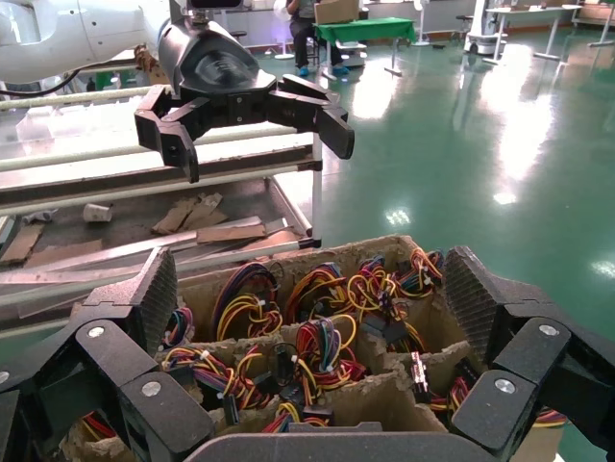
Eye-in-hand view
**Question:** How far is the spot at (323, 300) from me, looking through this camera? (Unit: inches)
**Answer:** 18.3 inches, roughly.

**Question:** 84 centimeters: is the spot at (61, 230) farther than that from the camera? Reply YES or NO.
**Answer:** YES.

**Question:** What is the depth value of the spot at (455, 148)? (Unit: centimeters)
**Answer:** Around 322.0 centimeters.

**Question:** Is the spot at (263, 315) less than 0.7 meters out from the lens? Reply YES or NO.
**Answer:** YES.

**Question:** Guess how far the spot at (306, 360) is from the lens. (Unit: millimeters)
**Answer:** Maybe 358 millimeters.

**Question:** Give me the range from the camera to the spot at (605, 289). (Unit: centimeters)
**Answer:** Somewhere near 189.8 centimeters.

